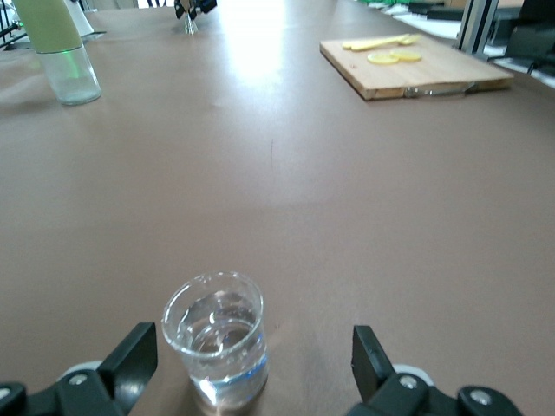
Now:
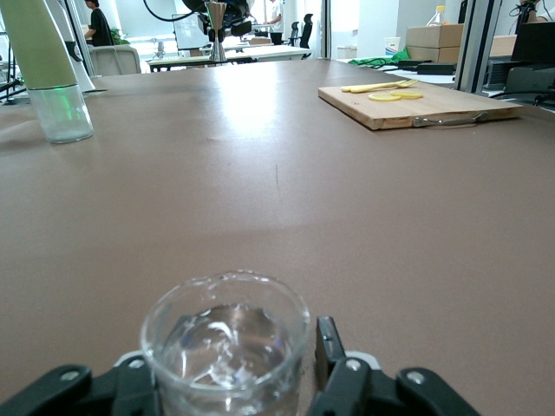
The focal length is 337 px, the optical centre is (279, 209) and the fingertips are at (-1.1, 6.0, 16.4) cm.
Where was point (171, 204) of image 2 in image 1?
[179, 180]
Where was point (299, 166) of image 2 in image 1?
[293, 141]
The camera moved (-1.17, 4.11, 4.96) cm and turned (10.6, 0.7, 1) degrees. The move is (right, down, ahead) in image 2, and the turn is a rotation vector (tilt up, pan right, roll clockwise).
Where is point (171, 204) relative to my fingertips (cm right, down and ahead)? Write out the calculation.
In image 1: (179, 180)
Lens distortion: small
Corrected for the turn = (179, 180) rotated by (-10.6, -0.7, -1) degrees = (174, 244)
Disparity in y = 244 - 204 = 40 px
Pixels from centre = 244 - 209 = 35 px
Depth = (focal length · move down - pixels from centre · move ahead) / disparity = (337 · 4.11 - 35 · 4.96) / 40 = (1385.07 - 173.6) / 40 = 1211.47 / 40 = 30.3 cm
Right of the camera = (x - centre x) · depth / focal length = (171 - 279) · 30.3 / 337 = -9.7 cm
Down from the camera = (y - centre y) · depth / focal length = (204 - 209) · 30.3 / 337 = -0.4 cm
Offset = (right, down, depth) - fingertips = (-9.7, -0.4, 30.3) - (-1.1, 6.0, 16.4) = (-8.6, -6.4, 13.9) cm
Would closing now pinch that exact spot? no
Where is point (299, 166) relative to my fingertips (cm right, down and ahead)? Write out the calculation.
In image 1: (293, 141)
Lens distortion: small
Corrected for the turn = (293, 141) rotated by (-10.6, -0.7, -1) degrees = (288, 204)
Disparity in y = 204 - 166 = 38 px
Pixels from centre = 204 - 209 = -5 px
Depth = (focal length · move down - pixels from centre · move ahead) / disparity = (337 · 4.11 - (-5) · 4.96) / 38 = (1385.07 - (-24.8)) / 38 = 1409.87 / 38 = 37.1 cm
Right of the camera = (x - centre x) · depth / focal length = (299 - 279) · 37.1 / 337 = 2.2 cm
Down from the camera = (y - centre y) · depth / focal length = (166 - 209) · 37.1 / 337 = -4.7 cm
Offset = (right, down, depth) - fingertips = (2.2, -4.7, 37.1) - (-1.1, 6.0, 16.4) = (3.3, -10.7, 20.7) cm
Would closing now pinch that exact spot? no
